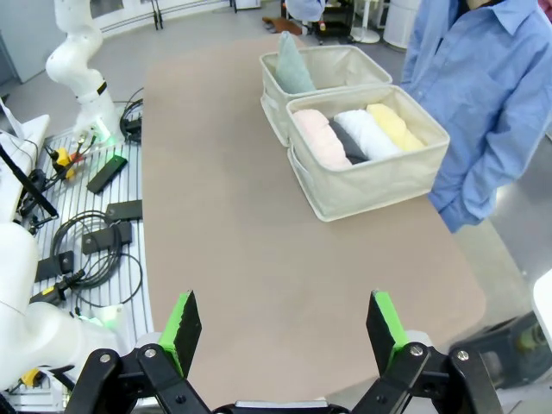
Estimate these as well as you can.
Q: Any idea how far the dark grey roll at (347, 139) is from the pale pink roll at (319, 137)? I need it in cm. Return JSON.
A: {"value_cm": 8.6}
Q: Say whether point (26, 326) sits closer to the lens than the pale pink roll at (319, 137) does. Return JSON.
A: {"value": true}
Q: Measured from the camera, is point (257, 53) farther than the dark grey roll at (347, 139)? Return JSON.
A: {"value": true}
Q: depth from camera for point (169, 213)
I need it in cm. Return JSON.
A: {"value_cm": 62.7}
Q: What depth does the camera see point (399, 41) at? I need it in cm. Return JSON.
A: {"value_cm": 280.6}
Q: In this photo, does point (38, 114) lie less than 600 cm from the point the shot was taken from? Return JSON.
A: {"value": true}
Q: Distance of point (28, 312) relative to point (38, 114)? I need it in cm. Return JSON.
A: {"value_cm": 326.0}
